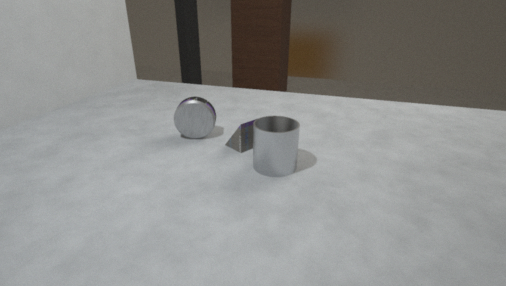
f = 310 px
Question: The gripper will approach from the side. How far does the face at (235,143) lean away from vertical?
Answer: approx. 0°

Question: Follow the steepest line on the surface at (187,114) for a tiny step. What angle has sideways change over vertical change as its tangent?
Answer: approx. 0°

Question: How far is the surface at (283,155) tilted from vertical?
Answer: approx. 0°

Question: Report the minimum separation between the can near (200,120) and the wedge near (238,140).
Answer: approx. 44 millimetres

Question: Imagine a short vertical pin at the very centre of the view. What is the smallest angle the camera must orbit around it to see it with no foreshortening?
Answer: approx. 25°

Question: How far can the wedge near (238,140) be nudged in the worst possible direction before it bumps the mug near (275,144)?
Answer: approx. 11 millimetres

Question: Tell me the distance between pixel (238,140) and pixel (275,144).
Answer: approx. 116 millimetres

